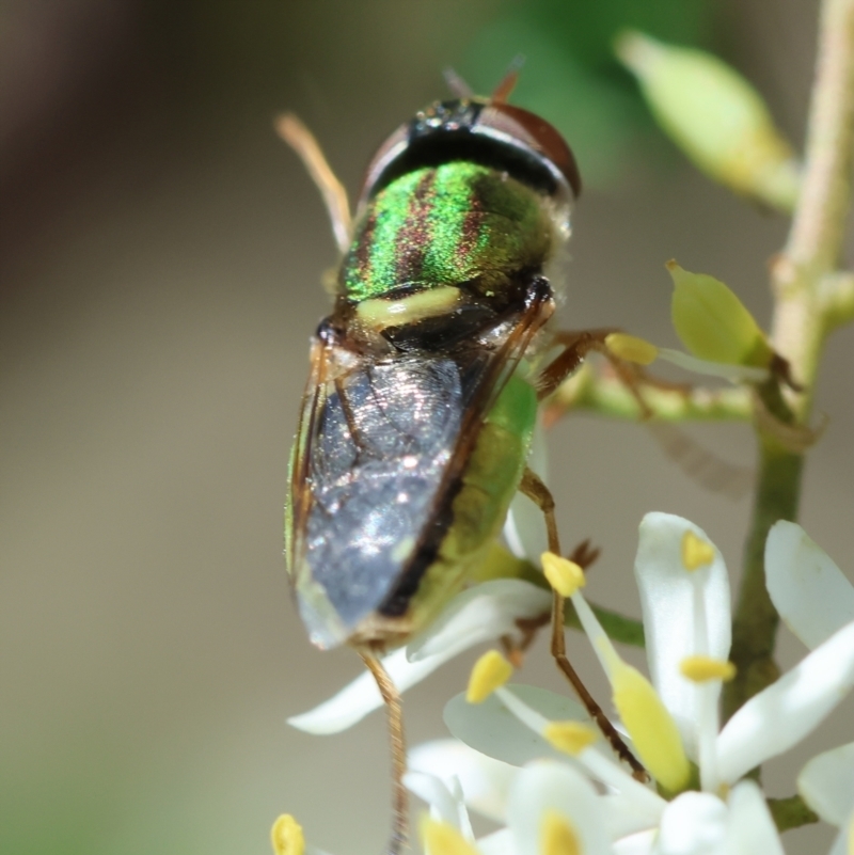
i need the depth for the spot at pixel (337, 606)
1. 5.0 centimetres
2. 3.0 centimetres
2
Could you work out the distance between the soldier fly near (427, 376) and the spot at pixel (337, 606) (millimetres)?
5 millimetres
